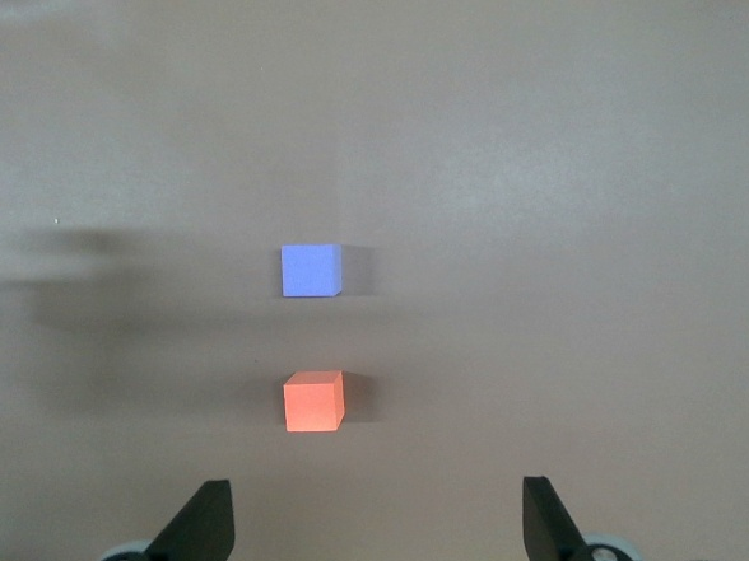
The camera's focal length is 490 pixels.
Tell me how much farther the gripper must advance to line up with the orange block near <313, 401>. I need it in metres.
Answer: around 0.424 m
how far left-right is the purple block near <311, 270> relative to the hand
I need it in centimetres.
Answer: 10.0 cm to the left
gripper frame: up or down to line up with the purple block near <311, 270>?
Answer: up
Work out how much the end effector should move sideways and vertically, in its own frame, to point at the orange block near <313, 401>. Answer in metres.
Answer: 0.102 m to the left and 0.104 m down
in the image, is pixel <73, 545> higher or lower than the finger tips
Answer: lower
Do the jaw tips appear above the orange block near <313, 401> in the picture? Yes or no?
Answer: no
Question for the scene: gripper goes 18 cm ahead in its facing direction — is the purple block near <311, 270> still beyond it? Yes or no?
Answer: yes
